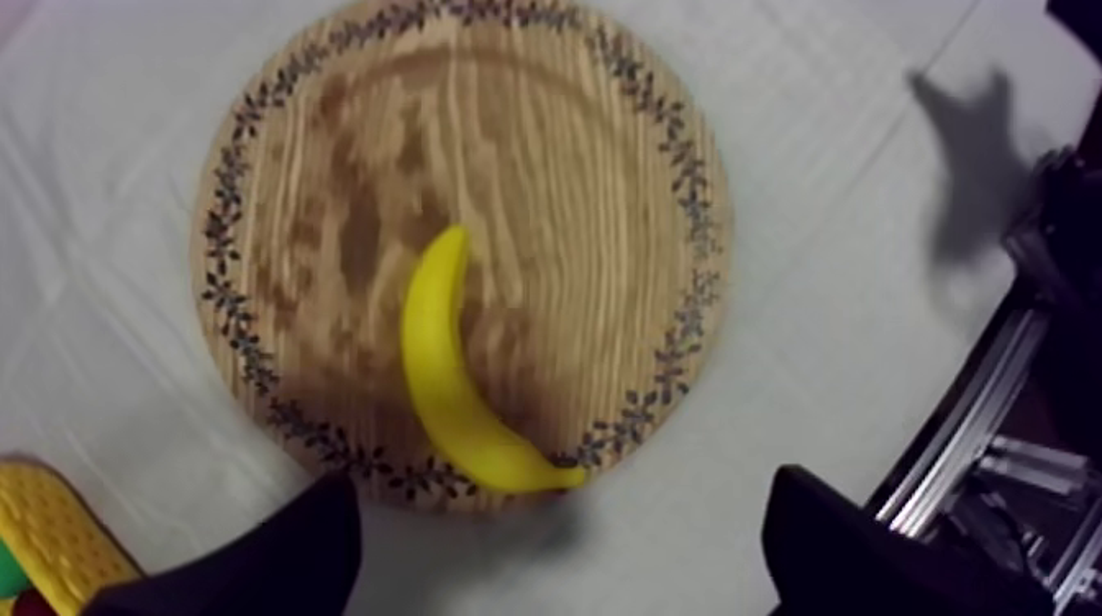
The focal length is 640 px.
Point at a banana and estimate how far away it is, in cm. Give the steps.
Pixel: (453, 375)
Endpoints: (414, 268), (527, 494)
Apparent span = sqrt((527 - 414)^2 + (494 - 268)^2) = 253 px
Real span: about 13.9 cm
Depth = focal length * real span / apparent span = 640 * 13.9 / 253 = 35.2 cm
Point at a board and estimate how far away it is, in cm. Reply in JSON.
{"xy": [541, 213], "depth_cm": 35.9}
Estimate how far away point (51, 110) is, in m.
0.348
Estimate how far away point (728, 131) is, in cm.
36.7
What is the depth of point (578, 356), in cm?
35.4
